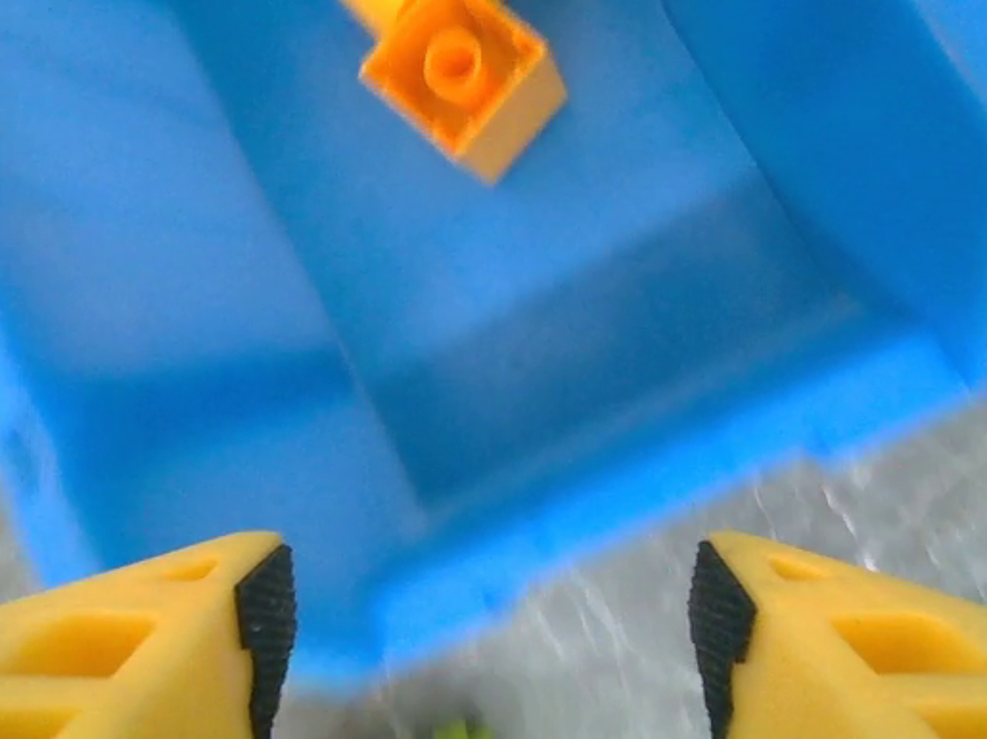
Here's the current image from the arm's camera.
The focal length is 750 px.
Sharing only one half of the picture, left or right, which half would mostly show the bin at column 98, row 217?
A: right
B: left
B: left
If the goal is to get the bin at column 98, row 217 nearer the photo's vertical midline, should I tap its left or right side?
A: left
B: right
A: left
